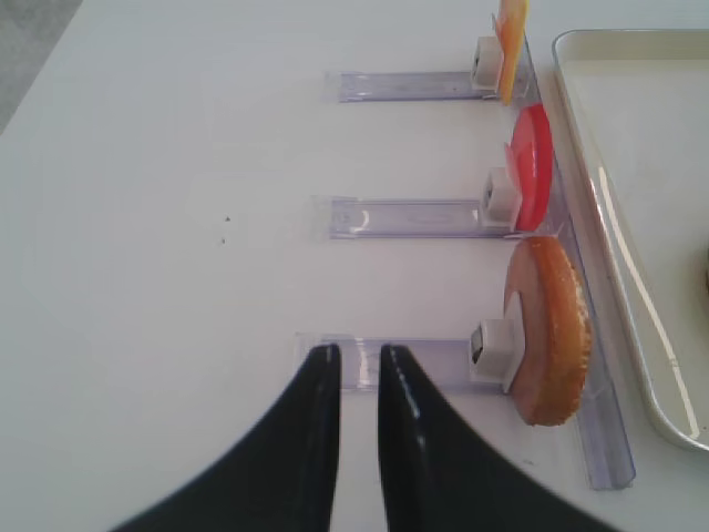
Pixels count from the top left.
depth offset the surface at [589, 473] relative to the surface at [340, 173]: -13.5 cm
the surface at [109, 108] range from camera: 45.9 cm
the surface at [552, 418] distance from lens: 23.6 cm
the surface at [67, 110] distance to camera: 46.0 cm
